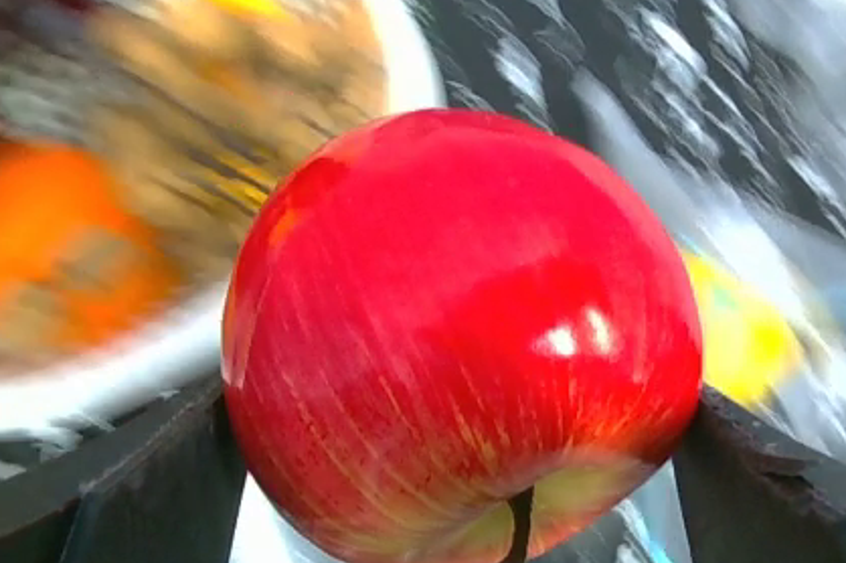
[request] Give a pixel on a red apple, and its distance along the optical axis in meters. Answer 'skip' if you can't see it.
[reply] (x=462, y=341), 0.104 metres
